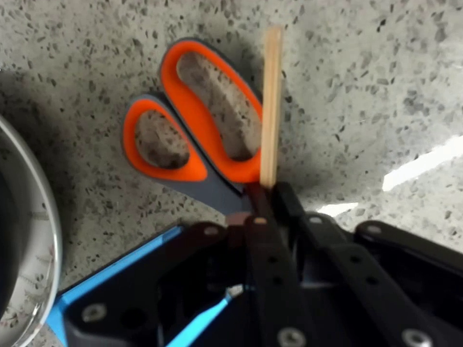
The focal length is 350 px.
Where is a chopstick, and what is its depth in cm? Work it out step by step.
Location: (271, 106)
Endpoints: (269, 187), (274, 26)
Size in pixels = sqrt((274 - 269)^2 + (187 - 26)^2) = 161 px
Physical size ≈ 6.9 cm
Distance from the camera = focal length * physical size / size in pixels = 350 * 6.9 / 161 = 15.0 cm
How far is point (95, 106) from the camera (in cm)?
19.0
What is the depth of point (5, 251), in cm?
17.0
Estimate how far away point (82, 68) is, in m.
0.19
